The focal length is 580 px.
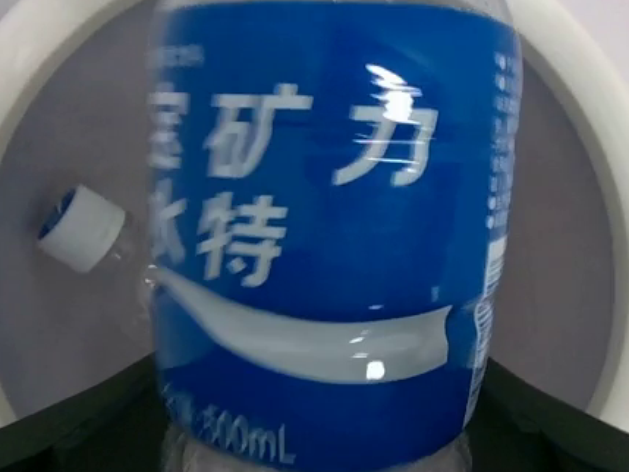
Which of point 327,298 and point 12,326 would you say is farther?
point 12,326

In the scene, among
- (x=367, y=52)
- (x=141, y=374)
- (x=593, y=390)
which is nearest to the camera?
(x=367, y=52)

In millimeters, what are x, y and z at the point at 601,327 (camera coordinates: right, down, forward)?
(105, 33, 202)

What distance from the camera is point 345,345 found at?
0.092 metres

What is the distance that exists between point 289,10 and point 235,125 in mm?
19

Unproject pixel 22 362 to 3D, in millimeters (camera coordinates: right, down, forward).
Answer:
(-106, 46, 209)

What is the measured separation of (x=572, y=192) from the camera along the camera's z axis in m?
0.216

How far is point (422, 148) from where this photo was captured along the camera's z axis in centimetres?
9.1

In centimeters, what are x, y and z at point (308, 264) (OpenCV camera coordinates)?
(-0.1, 0.5, 9.1)

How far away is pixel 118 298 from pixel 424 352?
0.626ft

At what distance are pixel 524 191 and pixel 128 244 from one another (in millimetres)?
172

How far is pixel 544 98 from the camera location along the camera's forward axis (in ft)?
0.700

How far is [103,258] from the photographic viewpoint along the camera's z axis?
0.802 feet

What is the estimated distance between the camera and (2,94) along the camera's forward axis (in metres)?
0.189

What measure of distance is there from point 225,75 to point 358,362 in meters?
0.050

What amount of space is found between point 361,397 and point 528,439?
27 mm

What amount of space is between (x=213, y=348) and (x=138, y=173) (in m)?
0.185

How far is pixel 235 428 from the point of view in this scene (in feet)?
0.316

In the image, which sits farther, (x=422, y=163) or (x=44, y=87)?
(x=44, y=87)

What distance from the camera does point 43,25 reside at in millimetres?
192

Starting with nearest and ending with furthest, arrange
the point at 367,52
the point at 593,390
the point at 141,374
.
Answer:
the point at 367,52, the point at 141,374, the point at 593,390

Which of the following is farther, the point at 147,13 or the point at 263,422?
the point at 147,13

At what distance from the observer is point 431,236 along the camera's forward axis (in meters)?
0.094
